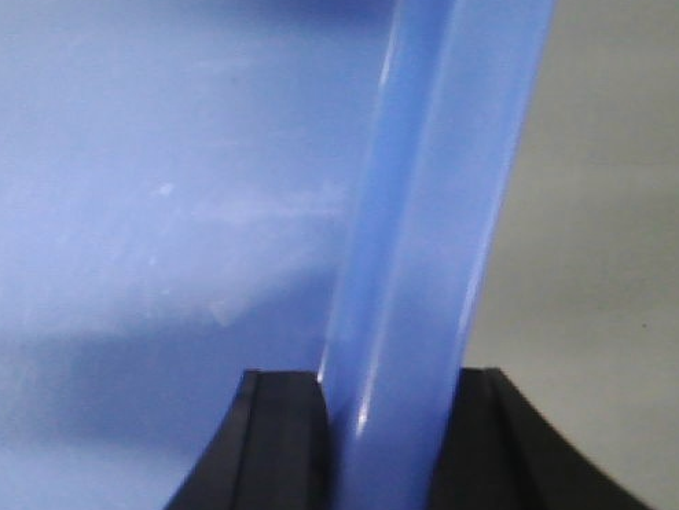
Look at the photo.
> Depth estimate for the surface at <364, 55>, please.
It's 14.6 cm away.
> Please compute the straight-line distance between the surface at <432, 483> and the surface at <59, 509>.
That's roughly 9.8 cm.
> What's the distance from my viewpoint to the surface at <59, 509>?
It's about 14.9 cm away.
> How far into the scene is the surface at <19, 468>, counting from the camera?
Depth: 14.8 cm.
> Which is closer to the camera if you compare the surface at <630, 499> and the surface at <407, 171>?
The surface at <630, 499> is closer to the camera.
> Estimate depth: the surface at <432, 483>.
Close to 8.5 cm.
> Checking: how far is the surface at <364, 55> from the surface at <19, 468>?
~11.4 cm
